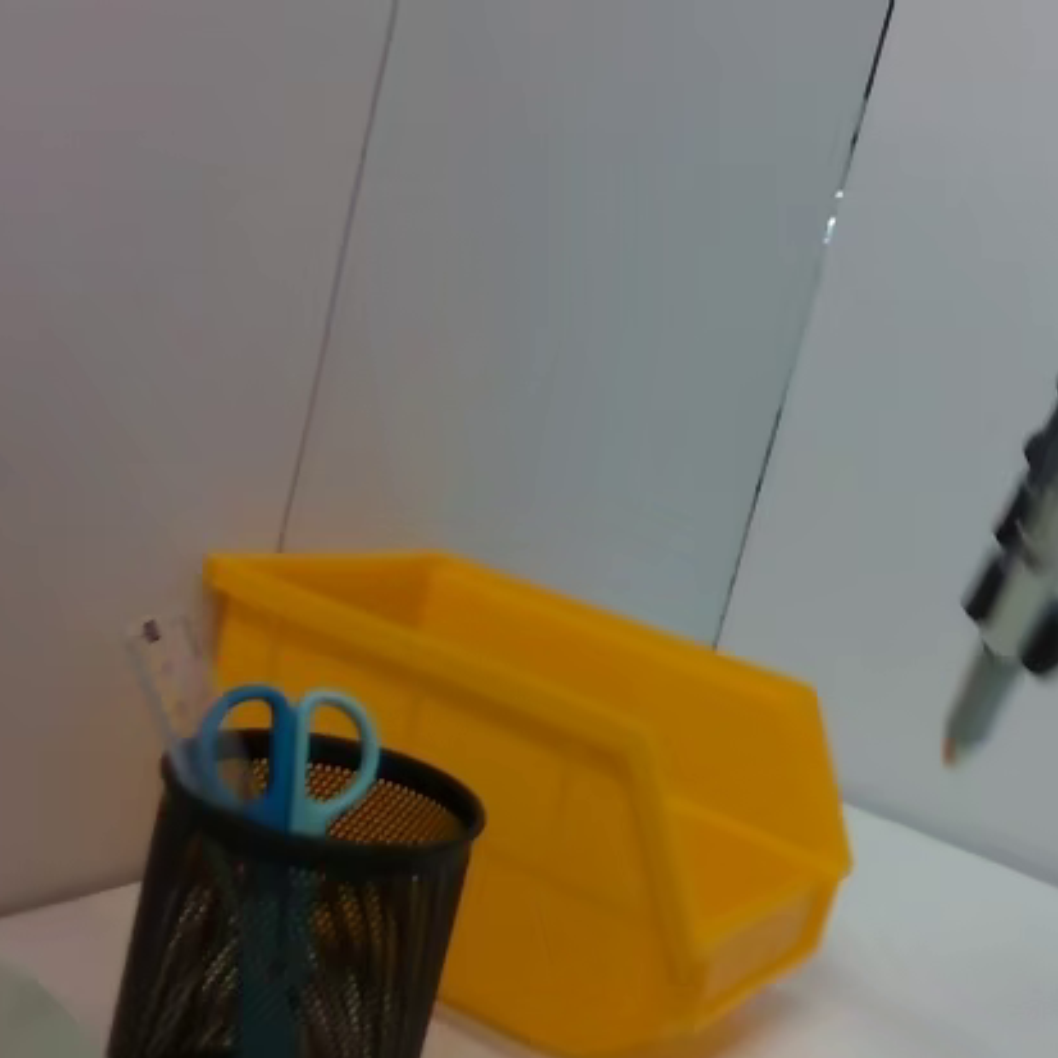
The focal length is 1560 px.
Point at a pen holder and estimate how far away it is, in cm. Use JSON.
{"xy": [288, 954], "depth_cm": 37.8}
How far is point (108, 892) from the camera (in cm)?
55.1
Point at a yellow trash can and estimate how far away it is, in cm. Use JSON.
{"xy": [662, 851], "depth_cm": 47.8}
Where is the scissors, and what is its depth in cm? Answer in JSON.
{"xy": [288, 805], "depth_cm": 41.6}
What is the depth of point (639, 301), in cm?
74.6
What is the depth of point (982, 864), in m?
0.861
